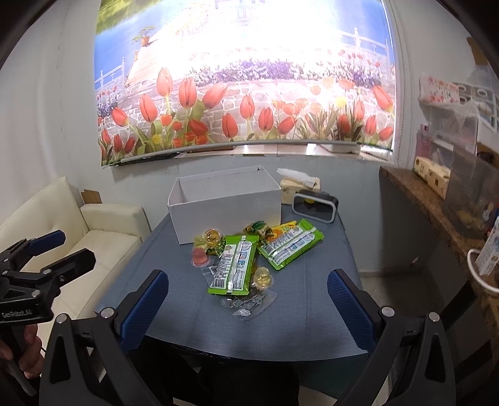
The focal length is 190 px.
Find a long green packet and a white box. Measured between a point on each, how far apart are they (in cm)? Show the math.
Long green packet: pixel (302, 237), depth: about 43.9 cm
White box: pixel (227, 200), depth: about 46.0 cm
Gap across the image: about 19.7 cm
Depth gap = 46.0 - 43.9 = 2.1 cm
Total distance = sqrt(gap across the image^2 + depth gap^2) = sqrt(19.7^2 + 2.1^2) = 19.8 cm
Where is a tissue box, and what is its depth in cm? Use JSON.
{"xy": [290, 186], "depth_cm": 59.9}
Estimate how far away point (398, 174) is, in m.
0.561
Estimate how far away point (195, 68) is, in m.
0.563
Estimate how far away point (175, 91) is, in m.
0.618
